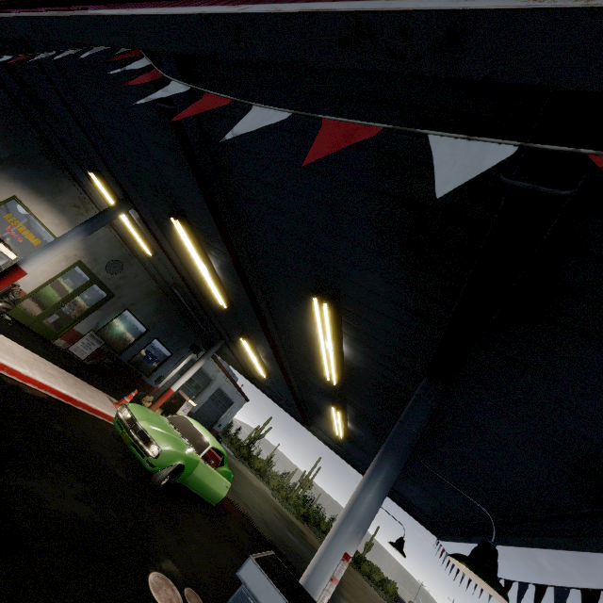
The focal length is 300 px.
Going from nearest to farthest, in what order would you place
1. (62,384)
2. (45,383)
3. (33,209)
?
(45,383) → (62,384) → (33,209)

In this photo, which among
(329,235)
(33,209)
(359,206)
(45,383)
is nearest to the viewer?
(359,206)

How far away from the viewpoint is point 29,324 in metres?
9.93

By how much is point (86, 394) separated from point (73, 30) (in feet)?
26.1

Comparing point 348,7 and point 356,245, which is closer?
point 348,7

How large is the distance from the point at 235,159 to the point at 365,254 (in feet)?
6.29

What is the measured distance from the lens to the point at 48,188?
870 cm

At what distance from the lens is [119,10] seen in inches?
113

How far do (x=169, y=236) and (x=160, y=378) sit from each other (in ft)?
33.5

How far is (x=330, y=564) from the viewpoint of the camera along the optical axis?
107 inches

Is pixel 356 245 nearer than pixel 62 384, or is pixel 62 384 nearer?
pixel 356 245

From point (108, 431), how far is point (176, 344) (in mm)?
7707

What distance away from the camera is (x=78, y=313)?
11.0 meters

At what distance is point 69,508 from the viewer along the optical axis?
418 cm

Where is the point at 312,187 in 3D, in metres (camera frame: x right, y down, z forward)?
(0.11, -1.15, 3.04)

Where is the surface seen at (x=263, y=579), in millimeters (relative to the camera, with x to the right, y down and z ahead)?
(-239, 1741, 1886)

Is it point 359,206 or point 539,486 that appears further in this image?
point 539,486

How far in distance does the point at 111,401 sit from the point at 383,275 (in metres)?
9.88

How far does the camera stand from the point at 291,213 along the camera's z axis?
11.7 feet

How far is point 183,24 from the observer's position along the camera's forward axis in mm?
2295

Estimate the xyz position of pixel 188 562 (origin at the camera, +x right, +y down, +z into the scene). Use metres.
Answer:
(-2.06, 4.79, 5.52)

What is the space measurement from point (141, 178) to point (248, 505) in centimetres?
1476

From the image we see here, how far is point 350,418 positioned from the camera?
8.26m
